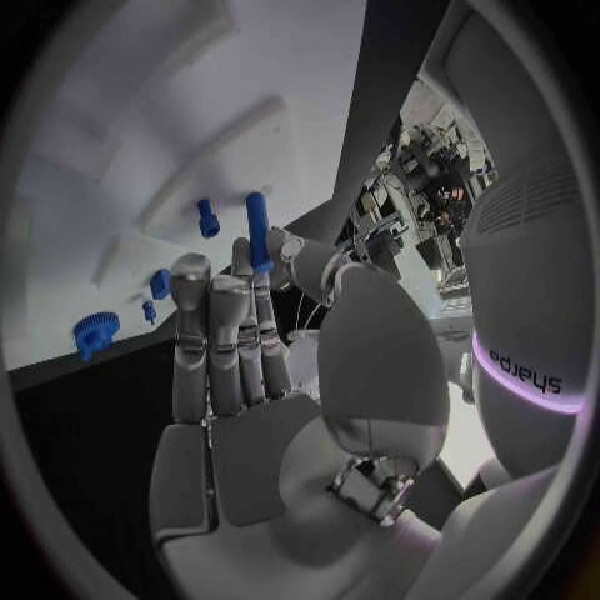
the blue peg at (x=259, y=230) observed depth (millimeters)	116
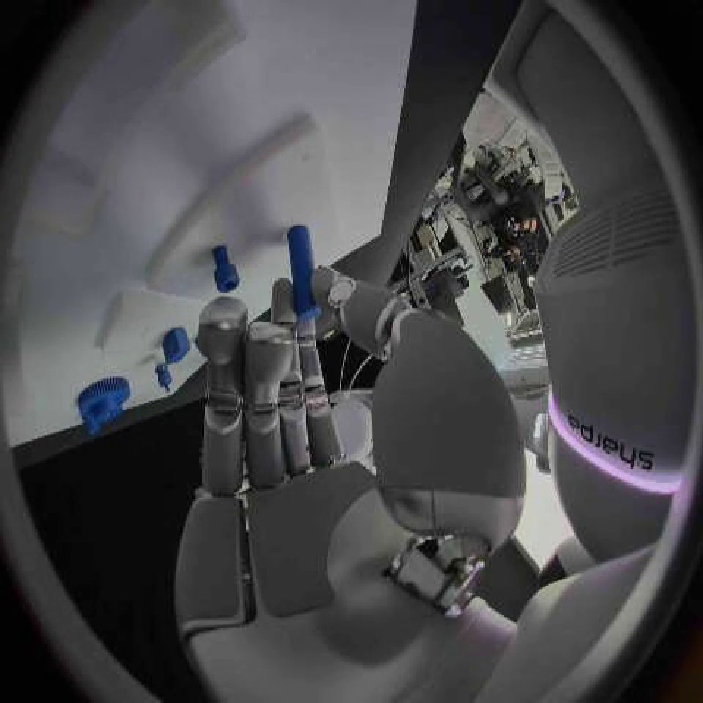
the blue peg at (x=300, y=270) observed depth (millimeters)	113
